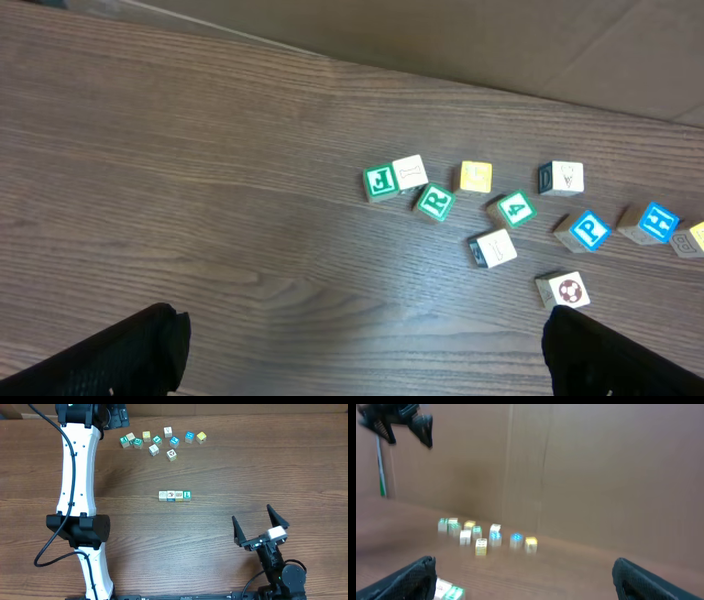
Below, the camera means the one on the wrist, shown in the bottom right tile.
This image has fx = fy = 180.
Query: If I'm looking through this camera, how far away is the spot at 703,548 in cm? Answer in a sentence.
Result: The spot at 703,548 has a depth from the camera of 51.4 centimetres.
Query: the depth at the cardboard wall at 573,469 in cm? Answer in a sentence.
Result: The cardboard wall at 573,469 is at a depth of 58.1 centimetres.
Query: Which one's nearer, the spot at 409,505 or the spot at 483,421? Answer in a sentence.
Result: Of the two, the spot at 409,505 and the spot at 483,421, the one nearest the camera is the spot at 483,421.
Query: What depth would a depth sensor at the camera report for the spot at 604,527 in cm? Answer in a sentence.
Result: The camera sees the spot at 604,527 at a depth of 59.2 centimetres.
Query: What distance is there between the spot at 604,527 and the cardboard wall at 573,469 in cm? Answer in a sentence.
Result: The distance of the spot at 604,527 from the cardboard wall at 573,469 is about 22.2 centimetres.
